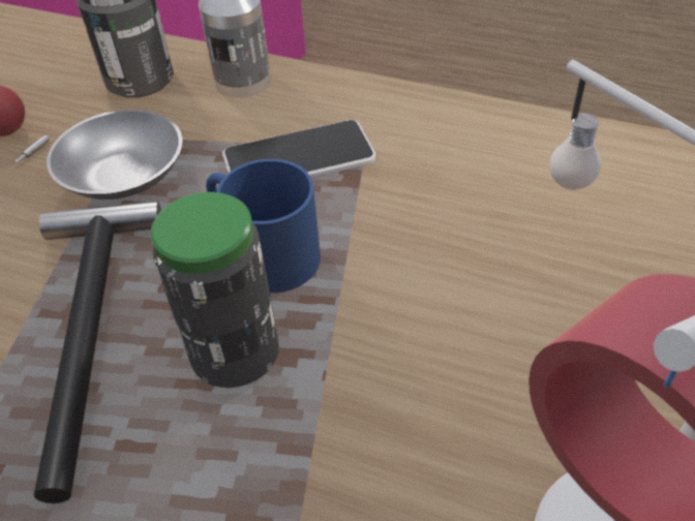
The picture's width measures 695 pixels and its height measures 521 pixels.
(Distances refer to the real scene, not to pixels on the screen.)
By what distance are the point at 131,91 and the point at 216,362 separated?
17.27 inches

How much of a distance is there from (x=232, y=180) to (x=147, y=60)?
11.29 inches

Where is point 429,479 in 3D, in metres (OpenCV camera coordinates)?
(0.060, 0.159, 0.523)

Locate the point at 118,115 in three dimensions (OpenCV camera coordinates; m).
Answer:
(-0.249, -0.158, 0.792)

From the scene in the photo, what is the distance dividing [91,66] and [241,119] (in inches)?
9.29

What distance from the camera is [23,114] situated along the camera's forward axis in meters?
0.813

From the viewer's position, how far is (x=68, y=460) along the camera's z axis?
524 millimetres

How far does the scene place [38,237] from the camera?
2.337 feet

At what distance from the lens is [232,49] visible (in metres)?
0.812

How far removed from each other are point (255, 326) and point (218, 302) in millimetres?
49

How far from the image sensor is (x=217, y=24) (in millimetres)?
791

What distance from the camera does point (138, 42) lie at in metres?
0.815

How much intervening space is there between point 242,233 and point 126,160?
0.350 meters

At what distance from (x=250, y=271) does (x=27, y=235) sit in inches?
12.91

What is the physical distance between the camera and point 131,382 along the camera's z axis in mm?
591

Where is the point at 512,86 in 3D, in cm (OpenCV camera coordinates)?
(48.2, -50.9, 210.6)

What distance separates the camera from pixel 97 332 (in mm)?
617

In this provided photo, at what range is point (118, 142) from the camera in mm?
795
